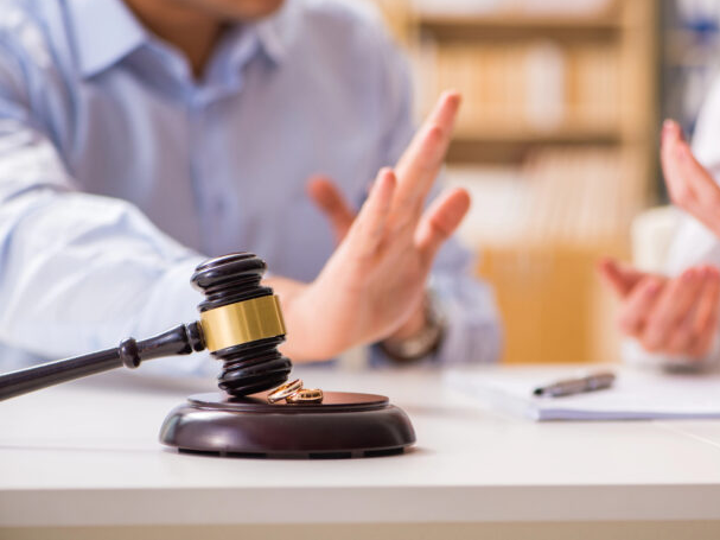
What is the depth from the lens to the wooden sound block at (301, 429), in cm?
98.3
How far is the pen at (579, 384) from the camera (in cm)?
120.4
